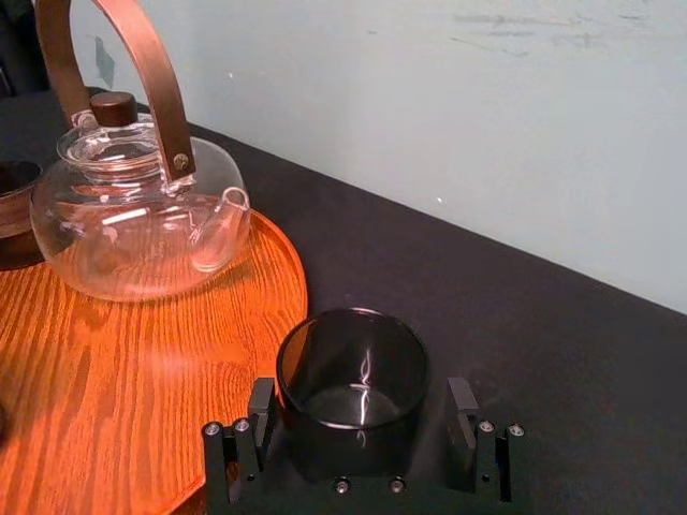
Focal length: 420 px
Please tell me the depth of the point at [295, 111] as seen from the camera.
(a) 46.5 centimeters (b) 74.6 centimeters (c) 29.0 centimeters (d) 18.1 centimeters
a
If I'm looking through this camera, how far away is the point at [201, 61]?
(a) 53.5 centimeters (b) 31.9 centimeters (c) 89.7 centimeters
a
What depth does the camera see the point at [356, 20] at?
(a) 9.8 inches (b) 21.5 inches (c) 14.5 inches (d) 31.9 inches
c
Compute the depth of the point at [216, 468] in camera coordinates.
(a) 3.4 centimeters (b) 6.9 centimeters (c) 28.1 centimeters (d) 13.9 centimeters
d
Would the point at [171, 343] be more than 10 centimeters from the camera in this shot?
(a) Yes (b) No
a
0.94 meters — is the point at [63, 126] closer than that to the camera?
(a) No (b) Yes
b
